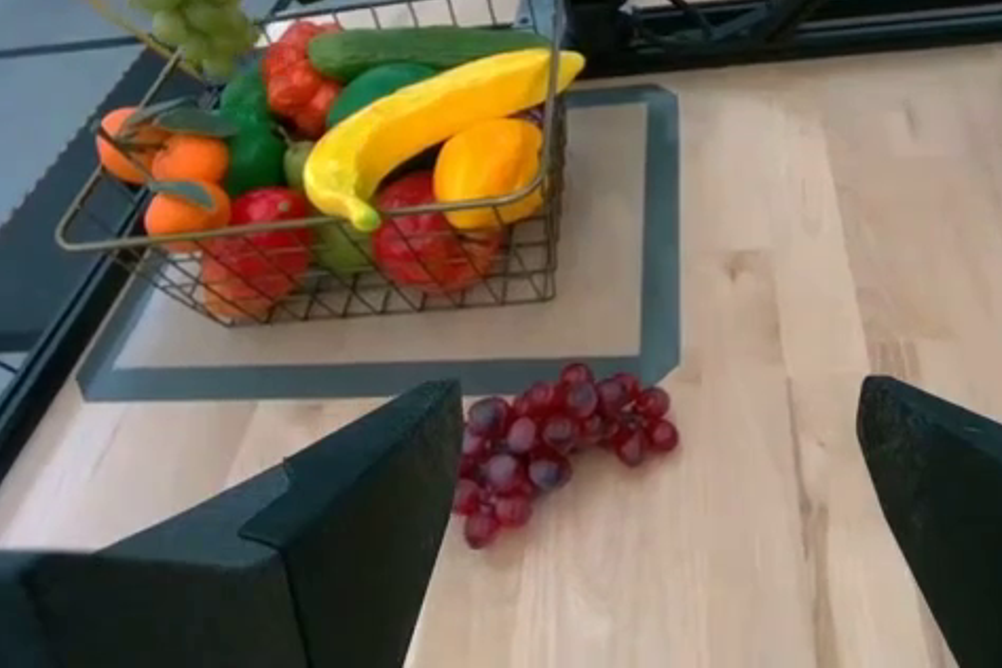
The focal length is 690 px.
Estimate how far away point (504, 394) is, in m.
0.410
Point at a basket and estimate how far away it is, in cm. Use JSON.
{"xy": [256, 275], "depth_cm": 41.8}
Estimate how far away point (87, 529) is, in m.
0.398
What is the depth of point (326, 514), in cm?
6.6
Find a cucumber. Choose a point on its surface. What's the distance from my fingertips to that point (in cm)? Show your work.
Where the fingertips would meet: pixel (660, 414), depth ~ 11.0 cm
Cucumber: pixel (349, 51), depth ~ 42.9 cm
Ahead = object depth - fingertip depth = 42.9 - 11.0 = 31.9 cm
Right of the fingertips ~ -16.6 cm
Down from the fingertips ~ -17.2 cm
Total distance = sqrt(ahead**2 + right**2 + down**2) = sqrt(31.9**2 + (-16.6)**2 + (-17.2)**2) = 39.9 cm
